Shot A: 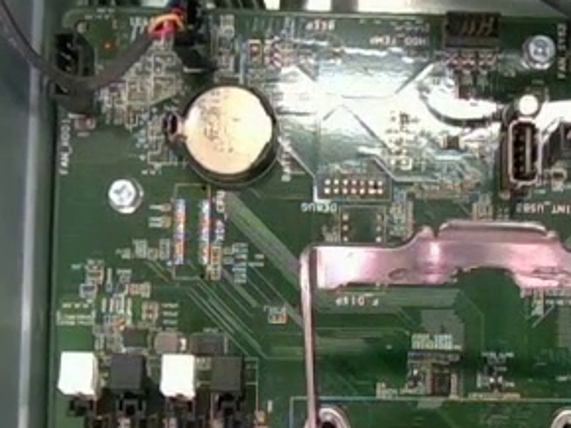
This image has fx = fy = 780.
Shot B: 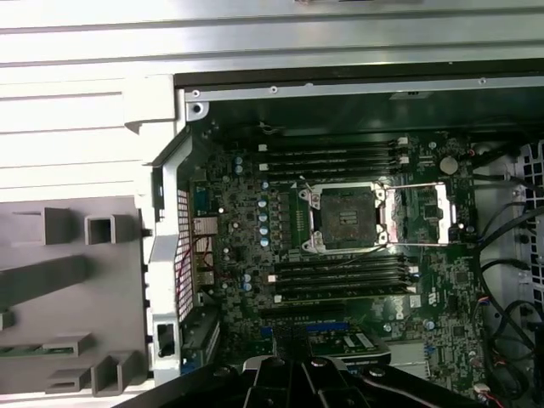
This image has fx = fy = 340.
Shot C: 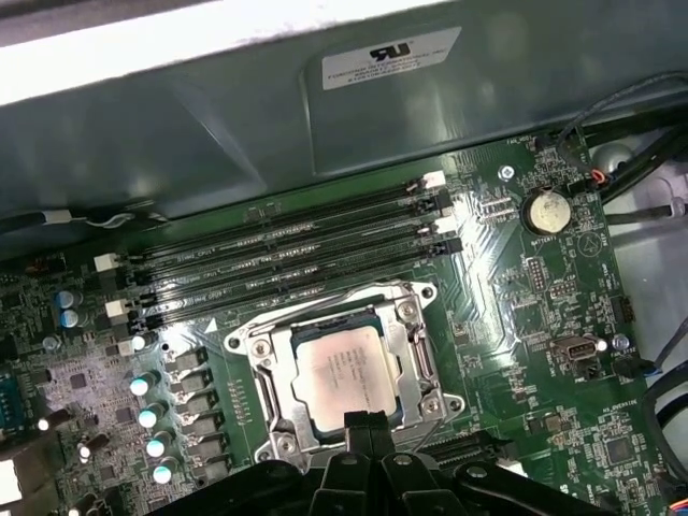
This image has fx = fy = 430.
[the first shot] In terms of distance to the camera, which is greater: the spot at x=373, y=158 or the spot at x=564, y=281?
the spot at x=373, y=158

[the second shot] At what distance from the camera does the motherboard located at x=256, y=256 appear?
36.0 centimeters

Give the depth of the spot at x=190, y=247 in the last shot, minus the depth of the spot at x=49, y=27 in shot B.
-18.6 centimeters

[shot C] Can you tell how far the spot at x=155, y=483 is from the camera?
19.8 centimeters

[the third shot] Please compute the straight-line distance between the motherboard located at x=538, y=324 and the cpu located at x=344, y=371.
9.7 centimeters

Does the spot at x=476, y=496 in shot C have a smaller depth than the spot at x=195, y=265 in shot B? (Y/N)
Y

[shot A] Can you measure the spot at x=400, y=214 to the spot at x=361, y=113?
2.5 centimeters

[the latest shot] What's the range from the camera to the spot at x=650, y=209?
22.5 centimeters

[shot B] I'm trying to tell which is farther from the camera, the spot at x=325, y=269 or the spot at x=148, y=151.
the spot at x=325, y=269

